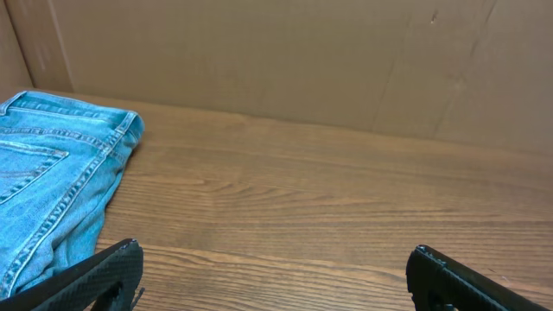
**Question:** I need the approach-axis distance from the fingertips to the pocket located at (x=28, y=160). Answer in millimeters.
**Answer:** 209

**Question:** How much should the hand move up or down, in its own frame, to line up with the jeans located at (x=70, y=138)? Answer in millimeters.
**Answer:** 62 down

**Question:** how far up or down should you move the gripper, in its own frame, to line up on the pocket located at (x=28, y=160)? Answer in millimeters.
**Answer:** 70 down

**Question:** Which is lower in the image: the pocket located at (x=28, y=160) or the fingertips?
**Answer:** the fingertips

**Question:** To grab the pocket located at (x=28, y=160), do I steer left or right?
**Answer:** left

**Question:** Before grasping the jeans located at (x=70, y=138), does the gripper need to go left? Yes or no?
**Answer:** yes

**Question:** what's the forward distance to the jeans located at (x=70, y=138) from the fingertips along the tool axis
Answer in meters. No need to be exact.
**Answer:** 0.25

